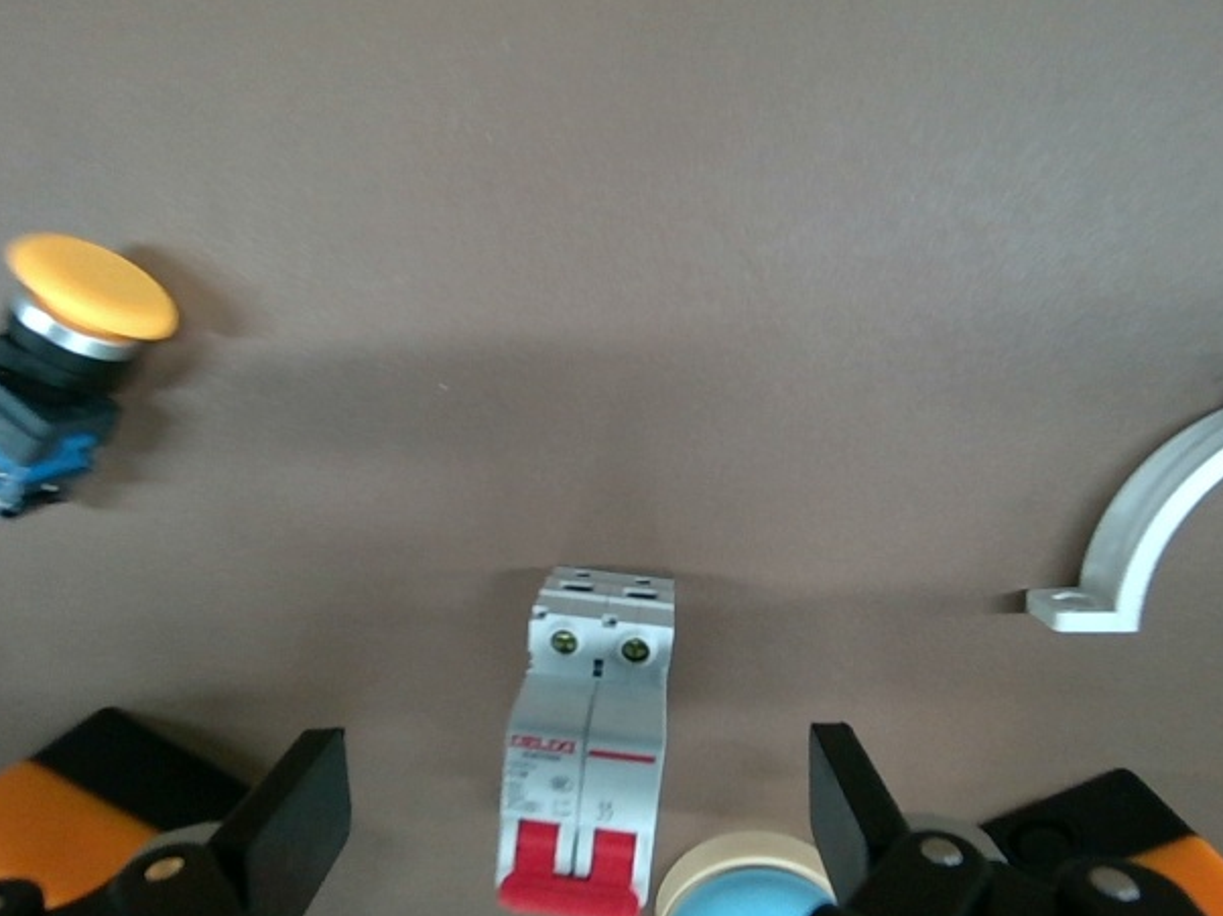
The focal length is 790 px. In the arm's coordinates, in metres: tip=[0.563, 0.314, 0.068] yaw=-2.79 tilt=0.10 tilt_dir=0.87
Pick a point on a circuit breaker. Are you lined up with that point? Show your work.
Circuit breaker: pixel (588, 766)
Spot straight below the gripper: (590, 695)
Gap right in the image ≈ 0.001 m
Gap up in the image ≈ -0.012 m
Image right, in the arm's axes = (cos(yaw), sin(yaw)) = (cos(-2.79), sin(-2.79)) = (-0.939, -0.344)
Image up, in the arm's axes = (-sin(yaw), cos(yaw)) = (0.344, -0.939)
Move = gap right * image right + gap up * image up = 0.001 * (-0.939, -0.344) + (-0.012) * (0.344, -0.939) = (-0.005, 0.011) m
Goal = tip + move = (0.563, 0.314) + (-0.005, 0.011) = (0.558, 0.325) m
Distance to move = sqrt((-0.005)^2 + 0.011^2) = 0.012 m
Lined up (within 0.02 m)? 0.012 < 0.02, so yes
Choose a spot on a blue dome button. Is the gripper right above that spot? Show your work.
Blue dome button: pixel (756, 898)
Spot straight below the gripper: (590, 695)
Gap right in the image ≈ 0.043 m
Gap up in the image ≈ -0.078 m
Image right, in the arm's axes = (cos(yaw), sin(yaw)) = (cos(-2.79), sin(-2.79)) = (-0.939, -0.344)
Image up, in the arm's axes = (-sin(yaw), cos(yaw)) = (0.344, -0.939)
Move = gap right * image right + gap up * image up = 0.043 * (-0.939, -0.344) + (-0.078) * (0.344, -0.939) = (-0.067, 0.058) m
Goal = tip + move = (0.563, 0.314) + (-0.067, 0.058) = (0.496, 0.372) m
Distance to move = sqrt((-0.067)^2 + 0.058^2) = 0.089 m
Lined up (within 0.02 m)? 0.089 >= 0.02, so no
